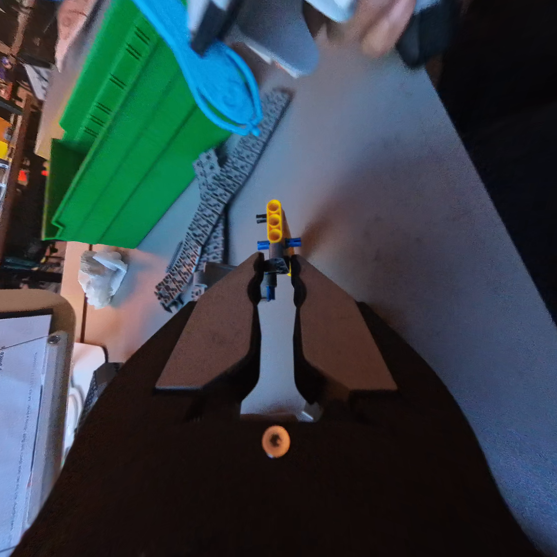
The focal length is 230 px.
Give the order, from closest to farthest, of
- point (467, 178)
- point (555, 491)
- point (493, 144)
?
point (555, 491)
point (467, 178)
point (493, 144)

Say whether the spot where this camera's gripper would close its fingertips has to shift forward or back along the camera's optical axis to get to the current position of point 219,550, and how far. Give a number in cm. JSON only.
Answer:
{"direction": "back", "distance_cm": 11.5}

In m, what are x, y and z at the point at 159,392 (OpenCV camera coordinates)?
(-0.032, 0.031, 0.063)

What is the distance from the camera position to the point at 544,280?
0.120 meters

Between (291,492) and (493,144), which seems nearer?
(291,492)

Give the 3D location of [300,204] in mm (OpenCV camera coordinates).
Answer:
(19, -63, 201)

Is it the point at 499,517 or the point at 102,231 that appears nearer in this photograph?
the point at 499,517

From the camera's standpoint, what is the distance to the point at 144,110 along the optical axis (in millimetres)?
216

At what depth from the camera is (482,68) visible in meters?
0.236

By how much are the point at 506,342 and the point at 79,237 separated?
42.5 centimetres

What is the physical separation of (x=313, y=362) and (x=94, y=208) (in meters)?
0.329

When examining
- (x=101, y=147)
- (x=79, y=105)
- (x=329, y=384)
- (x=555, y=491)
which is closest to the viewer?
(x=329, y=384)

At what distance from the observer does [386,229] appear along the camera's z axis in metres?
0.157

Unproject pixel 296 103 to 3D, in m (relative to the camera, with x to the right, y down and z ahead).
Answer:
(0.018, -0.166, 0.223)

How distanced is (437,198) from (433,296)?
6.1cm

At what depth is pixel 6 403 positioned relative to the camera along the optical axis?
0.862ft

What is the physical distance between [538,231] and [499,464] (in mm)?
129

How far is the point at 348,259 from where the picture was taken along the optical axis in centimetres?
16.9

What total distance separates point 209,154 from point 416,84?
19.8 centimetres

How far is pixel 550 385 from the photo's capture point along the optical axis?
0.105 metres

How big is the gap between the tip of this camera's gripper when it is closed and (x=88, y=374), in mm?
415

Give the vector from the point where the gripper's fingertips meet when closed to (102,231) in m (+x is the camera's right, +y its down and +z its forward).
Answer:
(-0.234, -0.048, 0.159)

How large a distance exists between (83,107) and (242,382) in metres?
0.491

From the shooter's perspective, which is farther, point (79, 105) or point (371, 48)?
point (79, 105)

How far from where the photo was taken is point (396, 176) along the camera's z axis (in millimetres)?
160

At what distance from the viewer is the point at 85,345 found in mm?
402

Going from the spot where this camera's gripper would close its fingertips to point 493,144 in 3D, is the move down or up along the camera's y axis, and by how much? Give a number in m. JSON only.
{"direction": "up", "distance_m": 0.085}
